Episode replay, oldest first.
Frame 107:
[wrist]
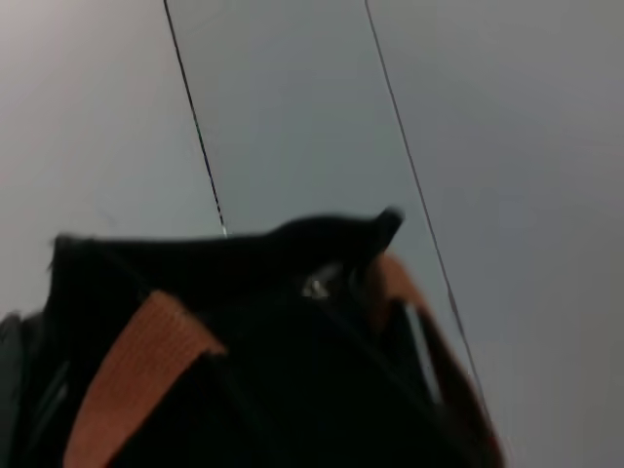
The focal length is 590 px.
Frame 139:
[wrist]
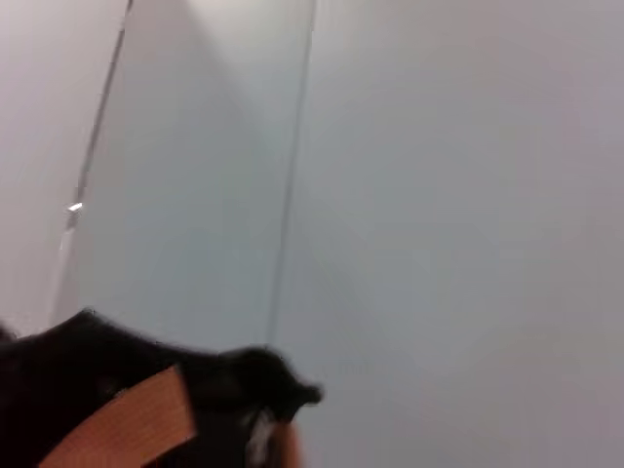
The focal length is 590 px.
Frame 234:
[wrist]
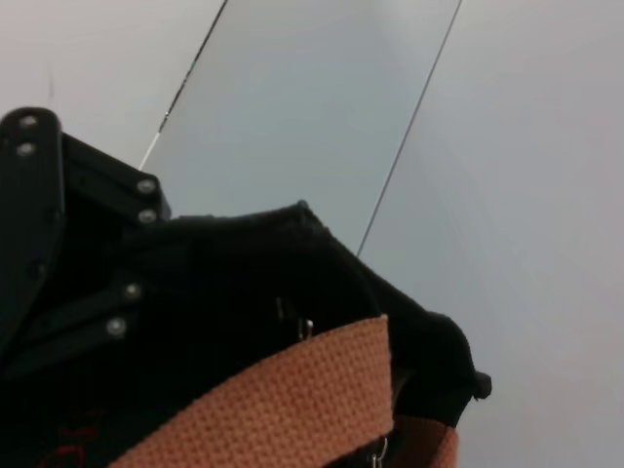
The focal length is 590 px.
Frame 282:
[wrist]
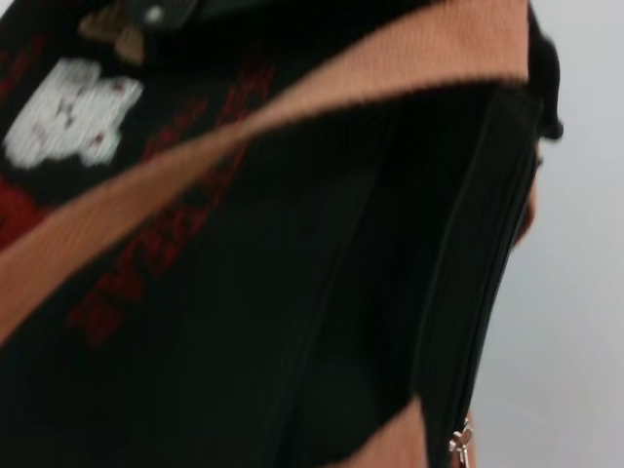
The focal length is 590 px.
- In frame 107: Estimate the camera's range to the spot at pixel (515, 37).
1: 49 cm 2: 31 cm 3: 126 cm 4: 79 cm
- 1
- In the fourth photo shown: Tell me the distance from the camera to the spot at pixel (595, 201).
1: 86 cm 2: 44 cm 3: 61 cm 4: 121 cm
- 2
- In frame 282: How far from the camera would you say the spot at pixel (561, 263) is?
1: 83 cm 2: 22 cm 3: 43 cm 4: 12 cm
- 3
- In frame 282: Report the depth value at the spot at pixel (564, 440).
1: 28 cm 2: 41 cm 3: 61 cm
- 2
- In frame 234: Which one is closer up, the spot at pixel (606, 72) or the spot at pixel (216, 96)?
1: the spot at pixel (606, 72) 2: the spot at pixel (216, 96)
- 1
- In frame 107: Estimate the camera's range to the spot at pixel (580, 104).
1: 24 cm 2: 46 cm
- 2
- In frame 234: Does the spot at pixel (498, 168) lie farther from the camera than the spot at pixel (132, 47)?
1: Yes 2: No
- 2
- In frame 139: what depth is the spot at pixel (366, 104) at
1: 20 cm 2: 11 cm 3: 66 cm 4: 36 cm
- 3
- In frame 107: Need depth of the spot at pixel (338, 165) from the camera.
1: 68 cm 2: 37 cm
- 1
